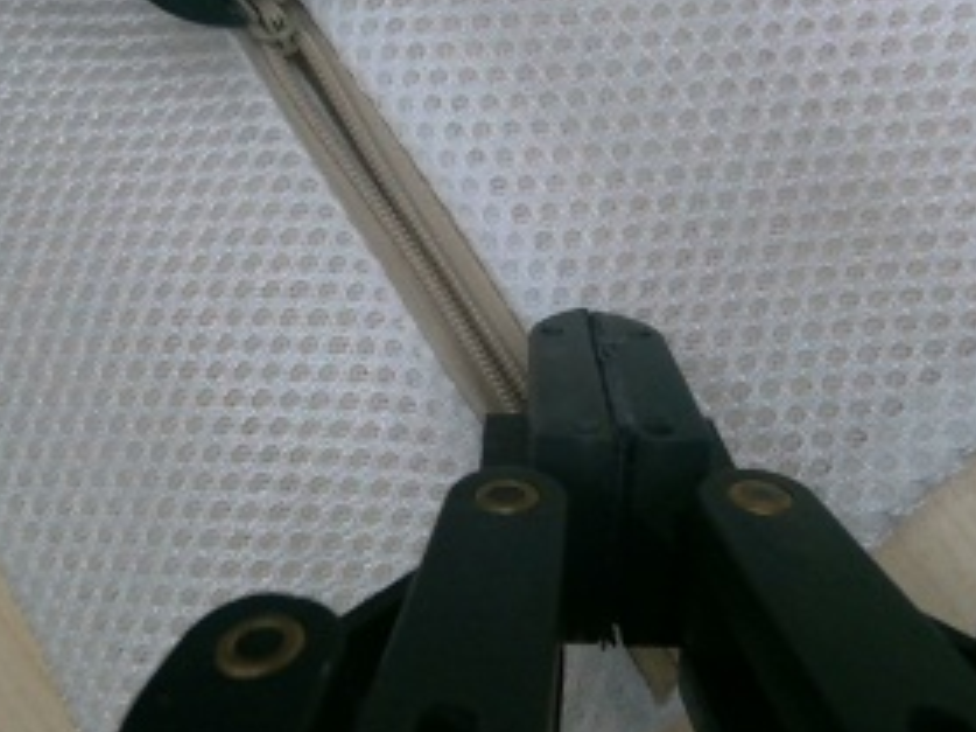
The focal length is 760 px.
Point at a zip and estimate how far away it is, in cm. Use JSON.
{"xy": [470, 323], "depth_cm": 11.6}
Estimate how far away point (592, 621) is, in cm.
7.3
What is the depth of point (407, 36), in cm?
12.2
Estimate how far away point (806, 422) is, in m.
0.110
